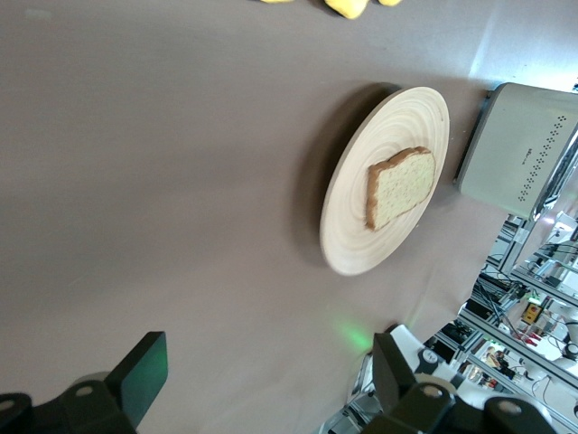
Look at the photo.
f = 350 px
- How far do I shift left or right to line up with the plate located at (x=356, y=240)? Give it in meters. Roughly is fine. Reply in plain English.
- It comes to 0.11 m right.
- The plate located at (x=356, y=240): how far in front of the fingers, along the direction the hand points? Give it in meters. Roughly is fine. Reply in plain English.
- 0.39 m or so.
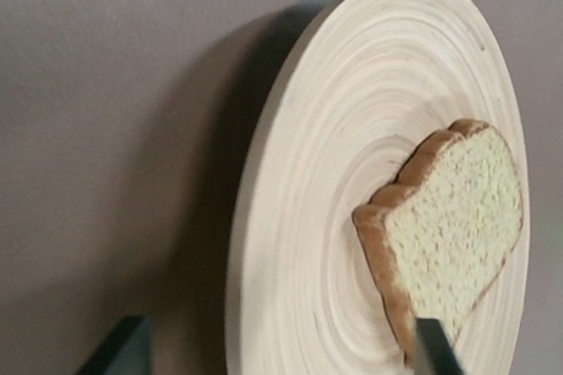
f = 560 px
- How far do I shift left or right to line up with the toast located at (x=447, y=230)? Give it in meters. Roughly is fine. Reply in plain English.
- It comes to 0.09 m right.
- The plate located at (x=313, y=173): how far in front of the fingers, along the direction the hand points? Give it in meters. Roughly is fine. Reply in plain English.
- 0.10 m or so.
